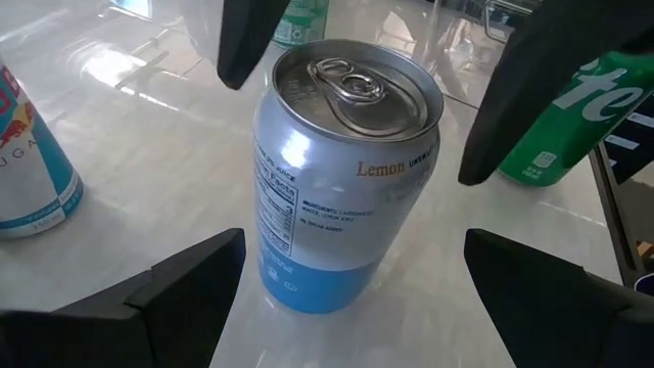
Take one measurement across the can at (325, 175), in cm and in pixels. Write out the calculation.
Actual size ≈ 5.6 cm
Opposite edges: (254, 168), (424, 186)
Apparent size = √((424 - 254)² + (186 - 168)²) = 171 px
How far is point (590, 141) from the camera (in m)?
0.215
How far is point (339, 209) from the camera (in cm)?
10.1
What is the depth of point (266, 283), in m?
0.174
